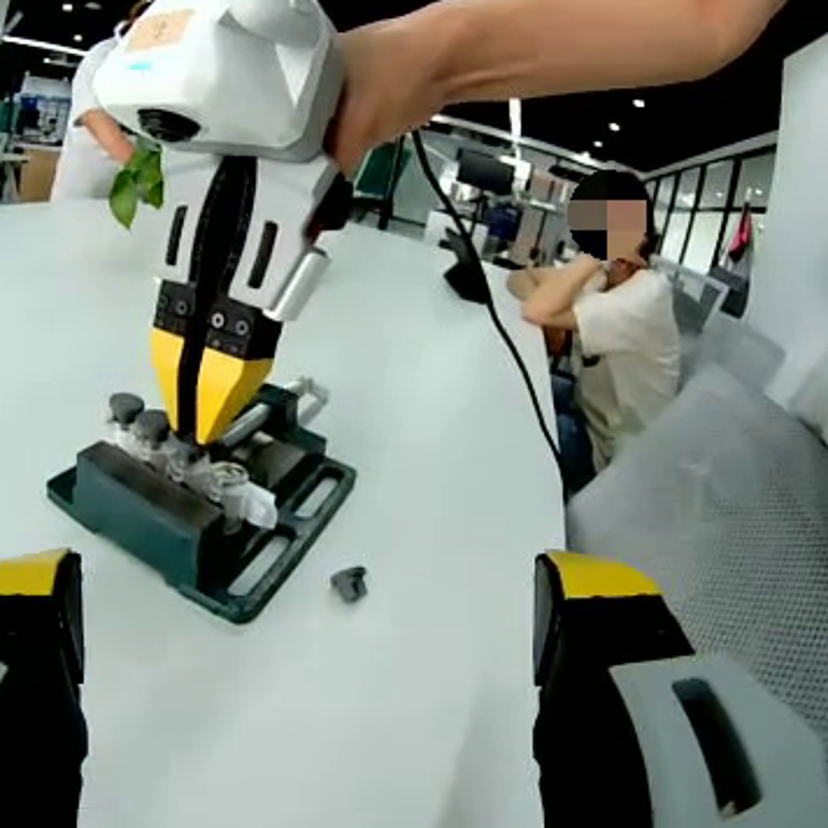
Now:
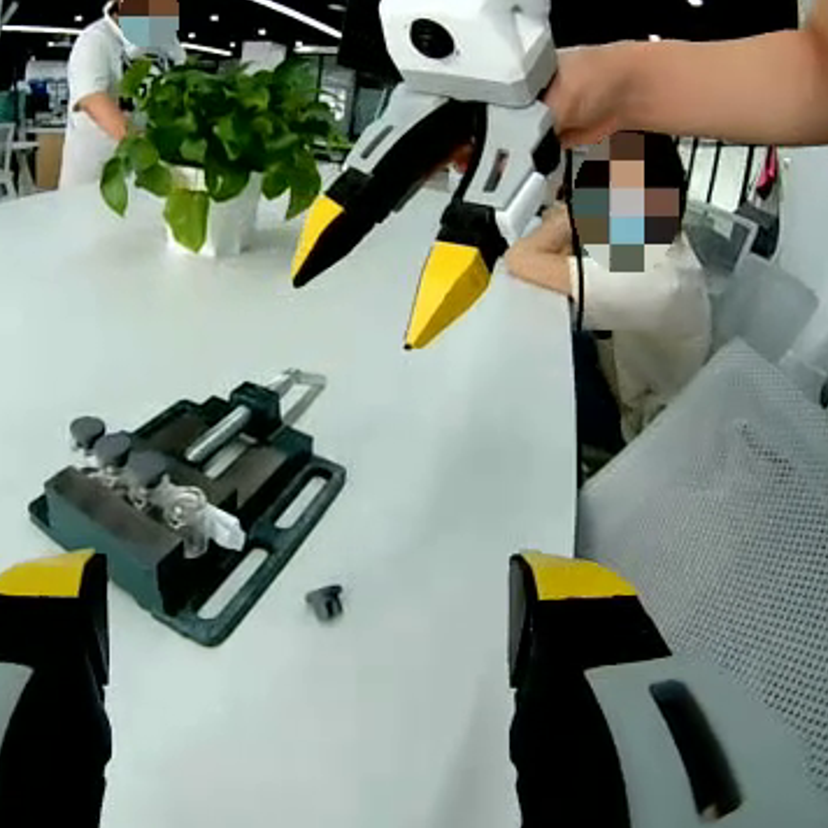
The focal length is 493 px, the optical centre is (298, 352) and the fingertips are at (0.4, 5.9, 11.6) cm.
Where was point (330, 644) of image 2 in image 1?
[353, 624]
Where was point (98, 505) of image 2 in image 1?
[133, 478]
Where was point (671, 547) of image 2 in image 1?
[659, 550]
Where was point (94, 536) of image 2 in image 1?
[129, 507]
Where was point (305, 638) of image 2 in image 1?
[330, 618]
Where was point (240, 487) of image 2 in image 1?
[266, 474]
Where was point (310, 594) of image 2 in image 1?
[335, 575]
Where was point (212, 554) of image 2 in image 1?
[245, 533]
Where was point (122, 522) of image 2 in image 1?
[158, 494]
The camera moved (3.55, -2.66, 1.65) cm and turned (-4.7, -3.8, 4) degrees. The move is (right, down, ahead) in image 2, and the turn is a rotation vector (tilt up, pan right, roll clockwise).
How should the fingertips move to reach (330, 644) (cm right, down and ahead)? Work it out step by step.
Same point in image 1: (353, 624)
Lens distortion: too large to triangulate
Depth ≈ 20.3 cm
Right of the camera ≈ 1.5 cm
Down from the camera ≈ 13.8 cm
From the fingertips = (right, down, depth) - fingertips = (1.5, 13.8, 20.3) - (0.4, 5.9, 11.6) = (1.1, 7.9, 8.7) cm
Would closing now pinch that exact spot? no
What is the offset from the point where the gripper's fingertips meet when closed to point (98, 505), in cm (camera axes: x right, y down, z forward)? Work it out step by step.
Same point in image 1: (133, 478)
Lens distortion: too large to triangulate
Depth ≈ 21.0 cm
Right of the camera ≈ -9.4 cm
Down from the camera ≈ 7.2 cm
From the fingertips = (right, down, depth) - fingertips = (-9.4, 7.2, 21.0) - (0.4, 5.9, 11.6) = (-9.8, 1.3, 9.4) cm
Would closing now pinch that exact spot? no
